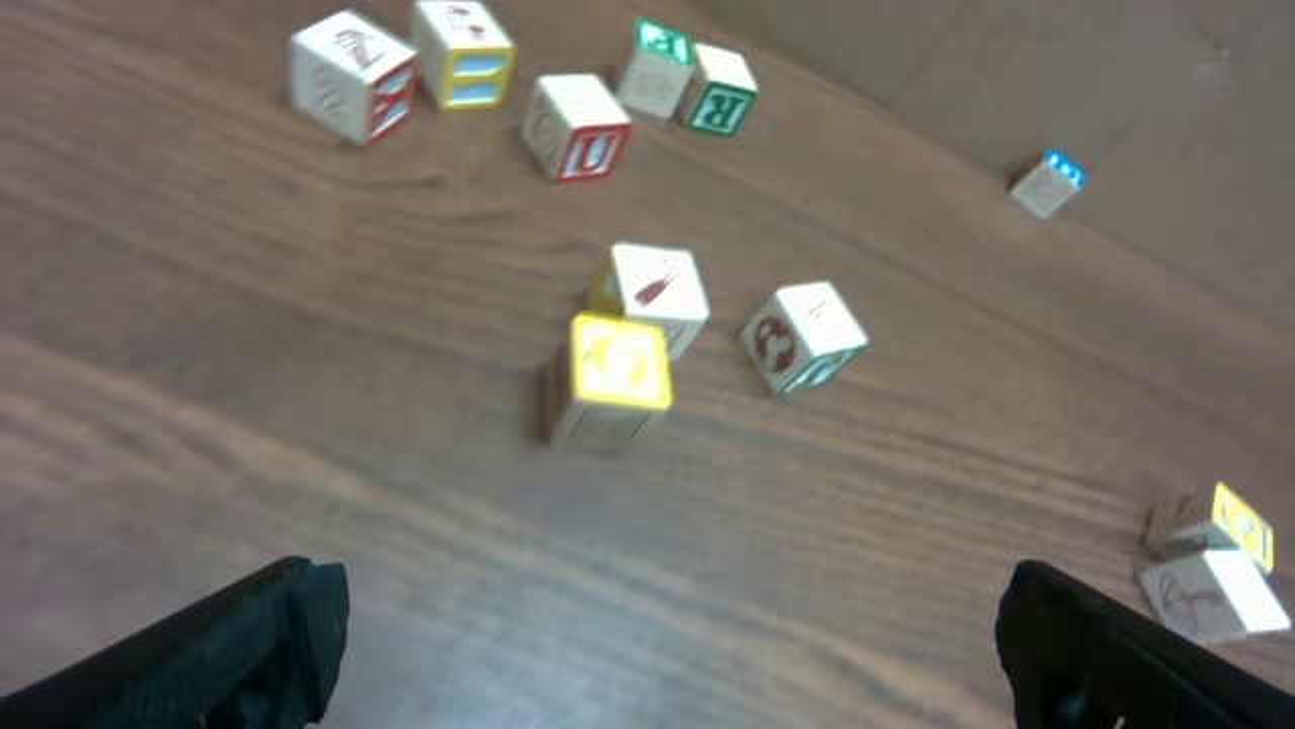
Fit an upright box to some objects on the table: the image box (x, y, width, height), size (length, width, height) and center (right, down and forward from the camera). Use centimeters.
- wooden alphabet block: [544, 314, 128, 138], [3.3, 3.1, 3.1], [-1.5, 0.9, 20.7] cm

